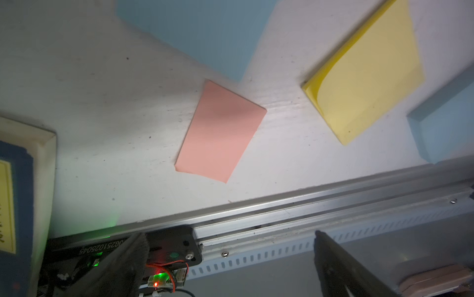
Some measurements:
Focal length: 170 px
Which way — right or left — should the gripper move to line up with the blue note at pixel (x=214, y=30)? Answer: left
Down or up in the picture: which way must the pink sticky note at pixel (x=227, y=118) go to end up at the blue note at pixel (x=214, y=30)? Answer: up
